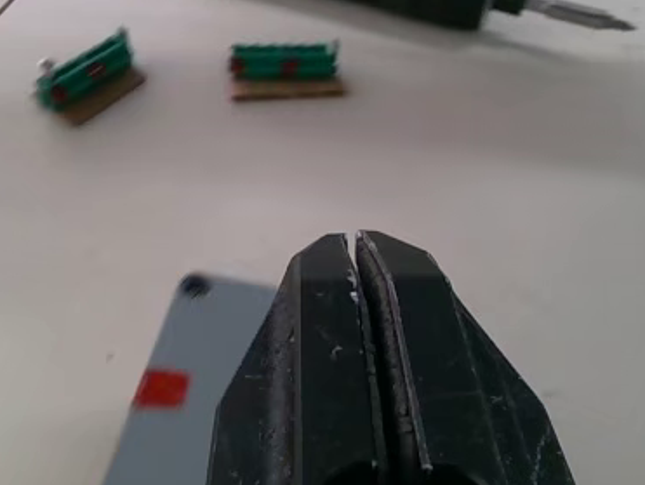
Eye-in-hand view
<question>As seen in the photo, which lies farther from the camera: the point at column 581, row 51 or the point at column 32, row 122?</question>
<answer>Between the point at column 581, row 51 and the point at column 32, row 122, the object deeper in the scene is the point at column 581, row 51.</answer>
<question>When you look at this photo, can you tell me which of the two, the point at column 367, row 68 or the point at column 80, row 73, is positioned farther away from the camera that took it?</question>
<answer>Out of the point at column 367, row 68 and the point at column 80, row 73, the one further from the camera is the point at column 367, row 68.</answer>
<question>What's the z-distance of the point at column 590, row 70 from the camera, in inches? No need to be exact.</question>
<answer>From the viewpoint of this photo, the point at column 590, row 70 is 13 inches away.</answer>
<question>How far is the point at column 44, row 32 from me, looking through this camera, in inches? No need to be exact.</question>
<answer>The point at column 44, row 32 has a depth from the camera of 13 inches.</answer>
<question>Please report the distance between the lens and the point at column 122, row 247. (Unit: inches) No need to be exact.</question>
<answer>Seen from the camera, the point at column 122, row 247 lies at a depth of 10 inches.</answer>
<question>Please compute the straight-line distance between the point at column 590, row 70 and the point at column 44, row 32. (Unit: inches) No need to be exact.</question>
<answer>The direct distance between the point at column 590, row 70 and the point at column 44, row 32 works out to 10 inches.</answer>
